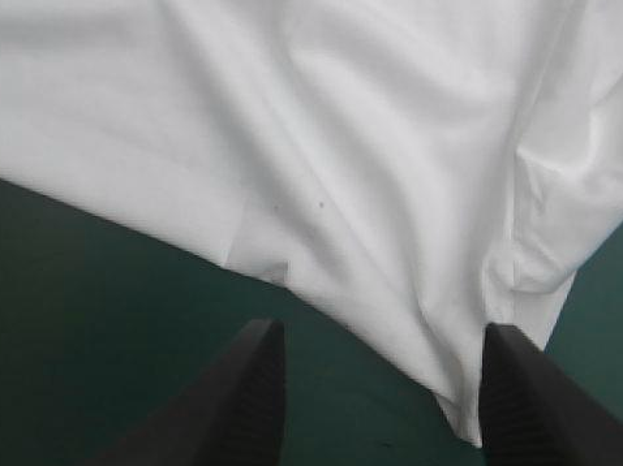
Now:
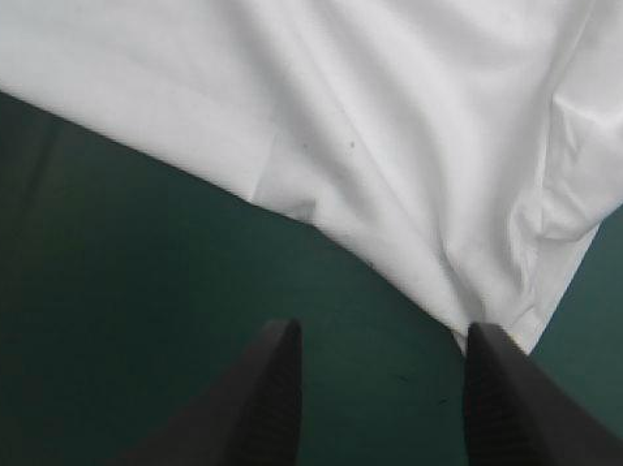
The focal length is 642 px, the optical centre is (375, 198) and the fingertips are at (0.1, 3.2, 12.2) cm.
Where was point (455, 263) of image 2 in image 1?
[431, 321]
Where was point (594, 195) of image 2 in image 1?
[565, 246]
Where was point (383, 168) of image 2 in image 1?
[355, 227]
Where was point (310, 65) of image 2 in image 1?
[278, 129]
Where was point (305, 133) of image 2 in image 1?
[275, 195]
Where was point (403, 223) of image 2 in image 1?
[377, 282]
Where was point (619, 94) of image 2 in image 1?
[581, 144]
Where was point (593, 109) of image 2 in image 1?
[556, 160]
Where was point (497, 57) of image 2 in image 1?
[460, 113]
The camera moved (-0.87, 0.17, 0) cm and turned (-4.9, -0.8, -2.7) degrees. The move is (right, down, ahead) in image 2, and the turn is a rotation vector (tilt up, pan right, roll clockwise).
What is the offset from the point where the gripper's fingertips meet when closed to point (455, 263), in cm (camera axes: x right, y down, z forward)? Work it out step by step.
In image 1: (431, 321)
Lens distortion: small
Without the rotation = (431, 321) rotated by (4.9, 0.8, 2.7) degrees = (435, 268)
Parallax in x = 435 - 455 = -20 px
Pixels from centre = 435 - 375 = 60 px
Depth = (focal length · move right - pixels from centre · move ahead) / parallax = (642 · (-0.87) - 60 · 0) / (-20) = (-558.54 - 0) / (-20) = -558.54 / (-20) = 27.9 cm
Right of the camera = (x - centre x) · depth / focal length = (455 - 375) · 27.9 / 642 = 3.5 cm
Down from the camera = (y - centre y) · depth / focal length = (263 - 198) · 27.9 / 642 = 2.8 cm
Offset = (right, down, depth) - fingertips = (3.5, 2.8, 27.9) - (0.1, 3.2, 12.2) = (3.4, -0.4, 15.7) cm
Is that point where the fingertips would close? no
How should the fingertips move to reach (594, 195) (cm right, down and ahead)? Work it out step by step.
In image 1: (565, 246)
Lens distortion: small
Without the rotation = (565, 246) rotated by (4.9, 0.8, 2.7) degrees = (573, 200)
Parallax in x = 573 - 594 = -21 px
Pixels from centre = 573 - 375 = 198 px
Depth = (focal length · move right - pixels from centre · move ahead) / parallax = (642 · (-0.87) - 198 · 0) / (-21) = (-558.54 - 0) / (-21) = -558.54 / (-21) = 26.6 cm
Right of the camera = (x - centre x) · depth / focal length = (594 - 375) · 26.6 / 642 = 9.1 cm
Down from the camera = (y - centre y) · depth / focal length = (195 - 198) · 26.6 / 642 = -0.1 cm
Offset = (right, down, depth) - fingertips = (9.1, -0.1, 26.6) - (0.1, 3.2, 12.2) = (9.0, -3.3, 14.4) cm
Is that point where the fingertips would close? no
